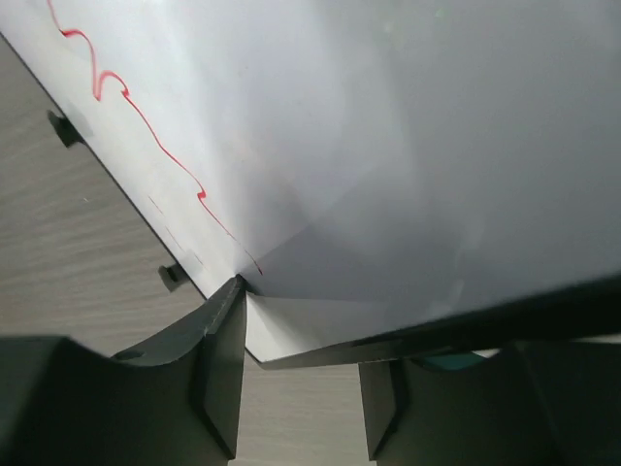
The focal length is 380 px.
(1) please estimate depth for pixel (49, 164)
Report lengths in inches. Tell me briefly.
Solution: Relative to the camera, pixel (49, 164) sits at a depth of 12.7 in.
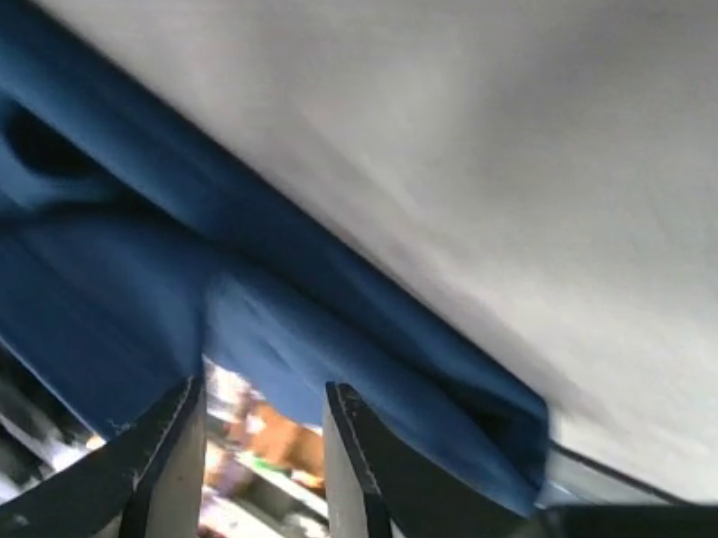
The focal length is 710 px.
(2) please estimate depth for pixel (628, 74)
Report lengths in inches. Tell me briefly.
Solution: Relative to the camera, pixel (628, 74) sits at a depth of 2.6 in.
